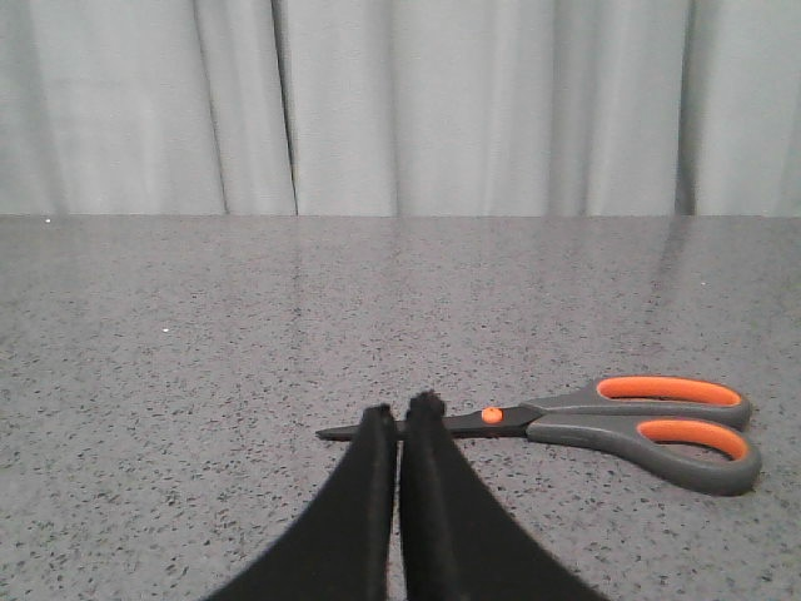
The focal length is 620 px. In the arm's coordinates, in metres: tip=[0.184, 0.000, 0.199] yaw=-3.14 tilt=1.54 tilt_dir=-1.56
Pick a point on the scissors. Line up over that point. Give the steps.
Scissors: at (590, 425)
Where the gripper would land: below the picture
Gap right in the picture ≈ 0.086 m
Gap up in the picture ≈ 0.136 m
Picture right, in the arm's axes = (cos(yaw), sin(yaw)) = (cos(-3.14), sin(-3.14)) = (-1.000, -0.002)
Picture up, in the arm's axes = (-sin(yaw), cos(yaw)) = (0.002, -1.000)
Move = gap right × picture right + gap up × picture up = 0.086 × (-1.000, -0.002) + 0.136 × (0.002, -1.000) = (-0.086, -0.136) m
Target = tip + move = (0.184, 0.000) + (-0.086, -0.136) = (0.098, -0.136) m
Length of the move = √((-0.086)² + (-0.136)²) = 0.161 m
Lined up already (within 0.02 m)? 0.161 ≥ 0.02, so no
